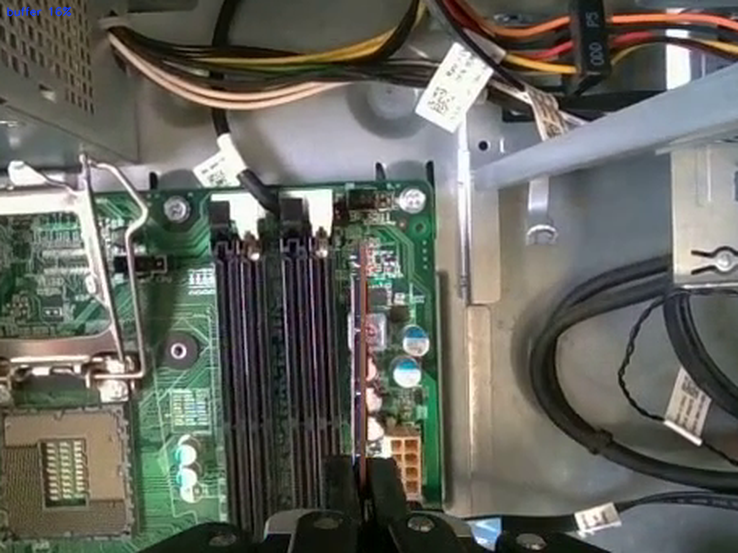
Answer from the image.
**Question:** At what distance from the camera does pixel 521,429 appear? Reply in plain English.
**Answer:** The camera is 8.8 inches from pixel 521,429.

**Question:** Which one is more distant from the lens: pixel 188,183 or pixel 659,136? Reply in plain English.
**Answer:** Pixel 188,183 sits farther back.

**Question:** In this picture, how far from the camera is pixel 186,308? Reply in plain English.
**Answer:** 7.6 inches from the camera.

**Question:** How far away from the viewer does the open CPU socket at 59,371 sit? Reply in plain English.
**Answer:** 7.3 inches.

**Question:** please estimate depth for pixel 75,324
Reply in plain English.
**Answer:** Roughly 7.5 inches.

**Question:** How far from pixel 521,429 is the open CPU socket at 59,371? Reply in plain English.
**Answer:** I'd say 6.0 inches.

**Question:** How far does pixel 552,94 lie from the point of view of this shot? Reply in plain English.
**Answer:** Estimated at 7.3 inches.

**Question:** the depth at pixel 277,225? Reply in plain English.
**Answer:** About 7.3 inches from the camera.

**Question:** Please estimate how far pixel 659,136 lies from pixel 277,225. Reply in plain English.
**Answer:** roughly 4.3 inches

